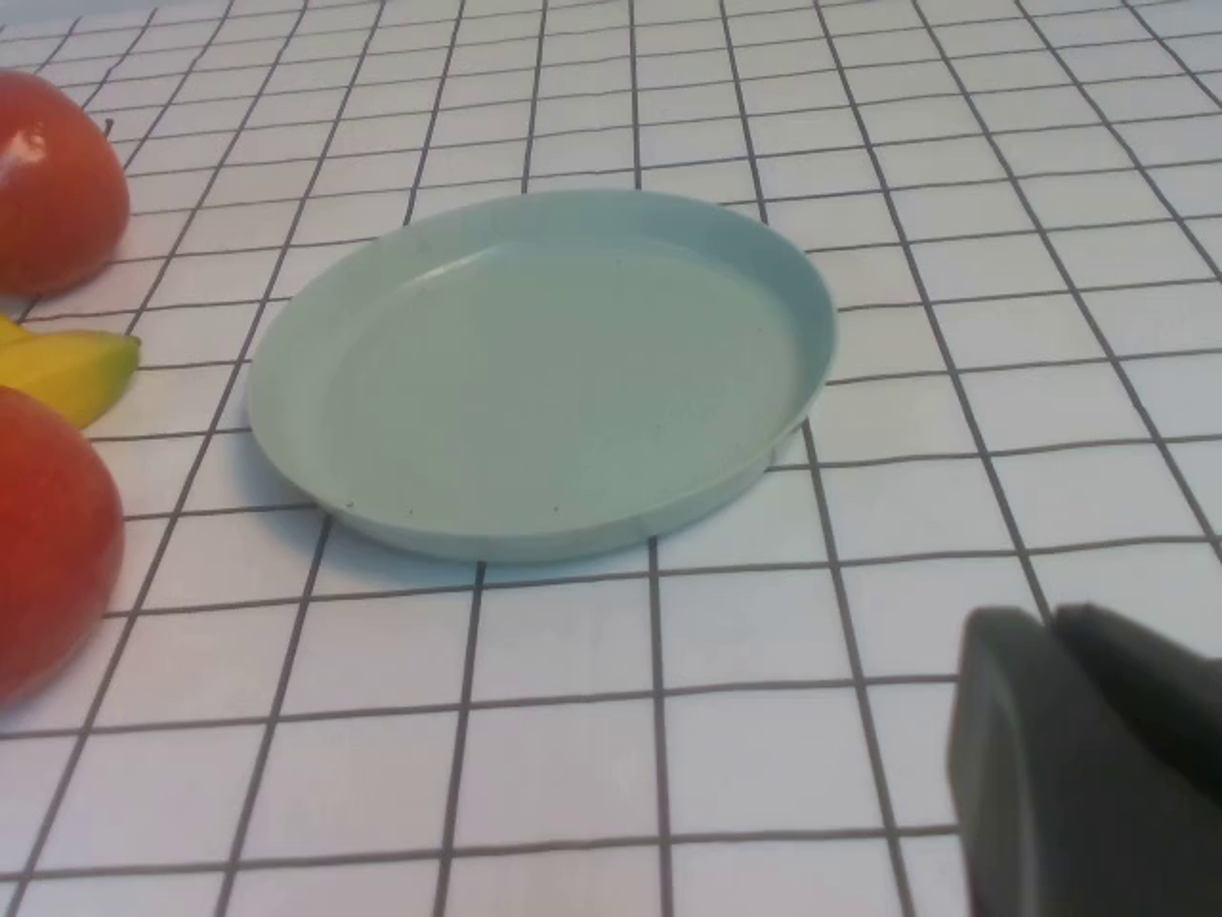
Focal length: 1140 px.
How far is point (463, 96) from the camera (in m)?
0.575
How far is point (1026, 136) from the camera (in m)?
0.487
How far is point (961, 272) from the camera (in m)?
0.414
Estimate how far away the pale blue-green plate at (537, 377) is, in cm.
35.2
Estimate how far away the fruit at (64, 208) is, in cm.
42.5
